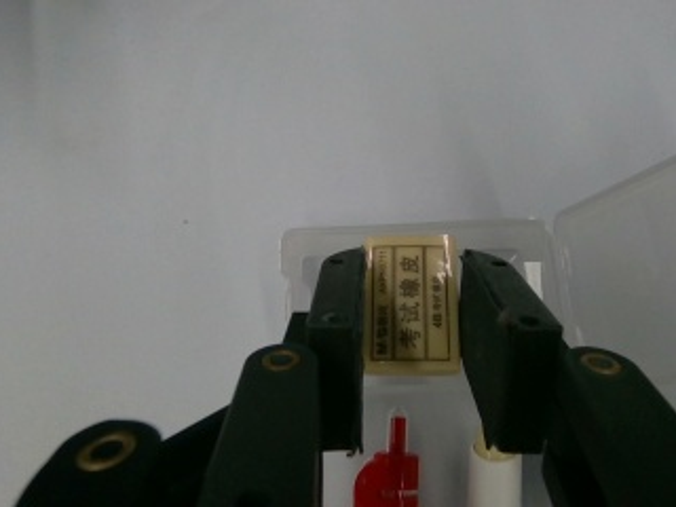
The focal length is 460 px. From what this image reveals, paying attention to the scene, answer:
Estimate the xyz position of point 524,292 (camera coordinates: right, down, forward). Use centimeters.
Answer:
(3.1, 0.7, 7.5)

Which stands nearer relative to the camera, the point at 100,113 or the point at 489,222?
the point at 489,222

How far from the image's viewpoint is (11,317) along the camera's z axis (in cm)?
14.8

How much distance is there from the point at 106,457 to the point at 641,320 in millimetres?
136

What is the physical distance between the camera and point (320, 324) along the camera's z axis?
0.07 metres

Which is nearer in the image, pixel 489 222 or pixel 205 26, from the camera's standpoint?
pixel 489 222

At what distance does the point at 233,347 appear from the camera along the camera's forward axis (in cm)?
13.8

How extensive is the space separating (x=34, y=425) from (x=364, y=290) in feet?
0.37

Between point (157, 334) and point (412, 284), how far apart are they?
0.09m

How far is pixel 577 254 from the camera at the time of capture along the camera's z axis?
136mm

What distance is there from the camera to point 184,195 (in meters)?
0.16

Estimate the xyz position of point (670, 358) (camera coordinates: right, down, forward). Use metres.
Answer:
(0.094, 0.030, 0.123)

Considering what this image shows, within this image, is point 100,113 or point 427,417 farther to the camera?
point 100,113

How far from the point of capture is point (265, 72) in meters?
0.17

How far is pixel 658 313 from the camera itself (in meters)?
0.13

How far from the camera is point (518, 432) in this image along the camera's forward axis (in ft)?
0.23

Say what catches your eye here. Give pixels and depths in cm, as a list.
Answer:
- small cream eraser (410, 307): 9.1 cm

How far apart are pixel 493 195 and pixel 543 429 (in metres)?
0.09
